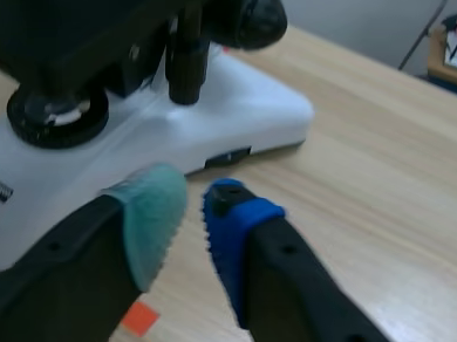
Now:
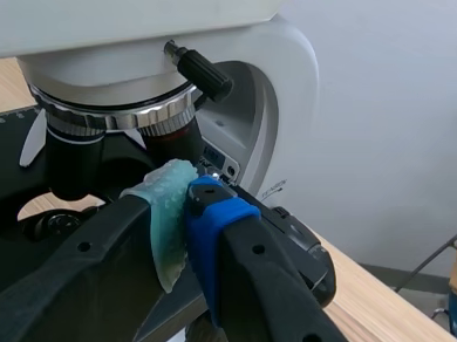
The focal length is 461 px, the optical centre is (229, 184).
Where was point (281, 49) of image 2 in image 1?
out of view
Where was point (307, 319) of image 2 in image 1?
on the gripper
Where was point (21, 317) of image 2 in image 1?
on the gripper
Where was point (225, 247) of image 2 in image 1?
on the gripper
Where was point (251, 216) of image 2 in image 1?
on the gripper
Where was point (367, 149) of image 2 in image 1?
out of view
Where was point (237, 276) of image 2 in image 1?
on the gripper
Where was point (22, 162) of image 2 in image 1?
out of view
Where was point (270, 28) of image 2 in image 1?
out of view
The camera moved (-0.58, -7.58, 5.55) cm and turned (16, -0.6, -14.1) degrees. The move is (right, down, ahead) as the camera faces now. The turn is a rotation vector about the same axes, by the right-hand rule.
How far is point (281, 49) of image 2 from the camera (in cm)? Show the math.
In image 1: out of view, so can't triangulate
Depth ≈ 19.3 cm
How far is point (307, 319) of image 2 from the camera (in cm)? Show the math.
In image 1: it moves with the camera, so can't triangulate
Depth ≈ 7.0 cm
